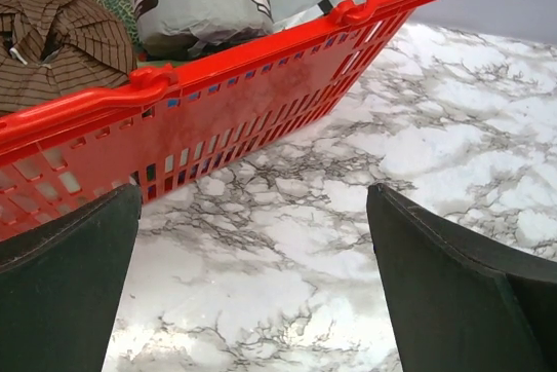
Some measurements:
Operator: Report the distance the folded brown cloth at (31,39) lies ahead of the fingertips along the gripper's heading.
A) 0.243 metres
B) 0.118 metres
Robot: B) 0.118 metres
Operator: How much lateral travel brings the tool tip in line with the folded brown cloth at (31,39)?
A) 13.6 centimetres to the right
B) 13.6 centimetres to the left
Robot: B) 13.6 centimetres to the left
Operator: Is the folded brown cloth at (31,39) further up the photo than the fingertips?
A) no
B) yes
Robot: B) yes
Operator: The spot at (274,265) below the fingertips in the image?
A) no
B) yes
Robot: B) yes
